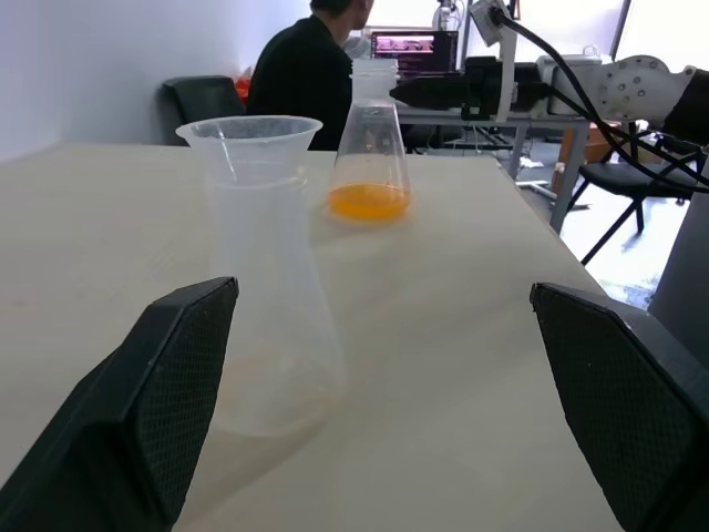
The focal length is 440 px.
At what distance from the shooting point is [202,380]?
7.8 centimetres

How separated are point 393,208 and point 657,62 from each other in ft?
0.865

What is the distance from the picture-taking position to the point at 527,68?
0.400 m

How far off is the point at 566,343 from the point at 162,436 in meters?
0.074

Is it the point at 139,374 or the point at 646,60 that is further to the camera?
the point at 646,60

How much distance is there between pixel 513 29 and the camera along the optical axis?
36.0 centimetres

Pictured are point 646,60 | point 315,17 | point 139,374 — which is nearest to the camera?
point 139,374

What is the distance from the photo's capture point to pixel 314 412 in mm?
240

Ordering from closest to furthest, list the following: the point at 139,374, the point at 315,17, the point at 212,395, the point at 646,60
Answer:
the point at 139,374
the point at 212,395
the point at 646,60
the point at 315,17

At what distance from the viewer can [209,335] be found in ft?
0.273

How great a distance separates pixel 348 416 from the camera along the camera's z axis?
0.240m

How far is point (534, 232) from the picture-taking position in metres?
0.478

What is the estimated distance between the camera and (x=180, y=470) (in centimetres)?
6.9

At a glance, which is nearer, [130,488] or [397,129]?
[130,488]

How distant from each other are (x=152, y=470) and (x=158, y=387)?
1.1 centimetres

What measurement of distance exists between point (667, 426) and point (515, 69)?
15.88 inches

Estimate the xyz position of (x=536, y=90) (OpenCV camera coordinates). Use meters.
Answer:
(0.169, -0.166, 0.401)

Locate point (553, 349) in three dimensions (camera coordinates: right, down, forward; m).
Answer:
(0.043, 0.017, 0.093)

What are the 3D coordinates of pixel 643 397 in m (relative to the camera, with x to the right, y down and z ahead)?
(0.043, 0.019, 0.064)

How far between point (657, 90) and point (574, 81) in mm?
72

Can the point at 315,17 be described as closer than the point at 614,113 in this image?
No

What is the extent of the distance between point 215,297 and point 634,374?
0.243ft

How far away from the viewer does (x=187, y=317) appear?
73mm
